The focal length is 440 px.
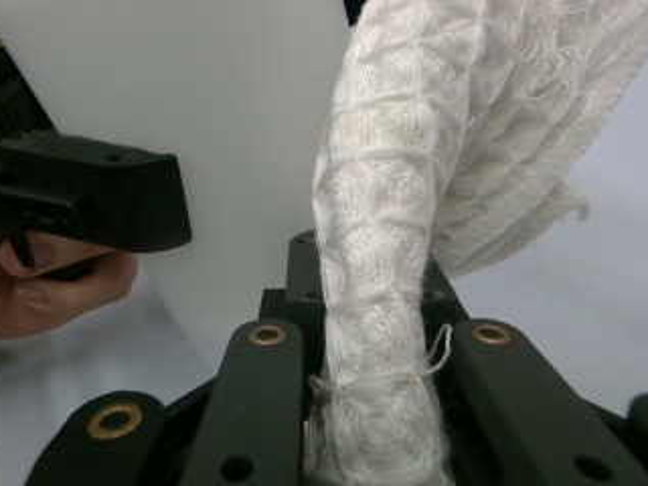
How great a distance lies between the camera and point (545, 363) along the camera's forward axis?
0.217ft

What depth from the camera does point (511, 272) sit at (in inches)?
7.75

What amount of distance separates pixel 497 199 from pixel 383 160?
1.70 inches

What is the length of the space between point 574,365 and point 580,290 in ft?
0.114

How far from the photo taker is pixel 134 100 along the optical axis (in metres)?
0.103

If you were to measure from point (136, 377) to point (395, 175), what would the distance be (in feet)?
0.645

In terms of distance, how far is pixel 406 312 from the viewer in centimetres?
6.8

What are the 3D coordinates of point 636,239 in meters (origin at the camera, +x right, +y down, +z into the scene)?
(0.133, -0.001, 0.188)

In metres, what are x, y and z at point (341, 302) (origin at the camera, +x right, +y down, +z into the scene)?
(0.003, 0.010, 0.072)

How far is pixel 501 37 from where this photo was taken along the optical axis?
0.273 feet

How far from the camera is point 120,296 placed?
0.653 feet

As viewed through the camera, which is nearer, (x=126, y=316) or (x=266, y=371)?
(x=266, y=371)

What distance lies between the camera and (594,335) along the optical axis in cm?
16.5

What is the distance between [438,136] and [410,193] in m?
0.012

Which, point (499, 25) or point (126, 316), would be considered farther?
point (126, 316)

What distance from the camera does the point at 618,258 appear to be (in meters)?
0.185

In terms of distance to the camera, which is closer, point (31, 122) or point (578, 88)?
point (578, 88)

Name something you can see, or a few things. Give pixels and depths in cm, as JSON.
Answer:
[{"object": "cup", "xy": [223, 112], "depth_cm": 11.3}, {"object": "folded cloth", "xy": [395, 254], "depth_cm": 7.1}]
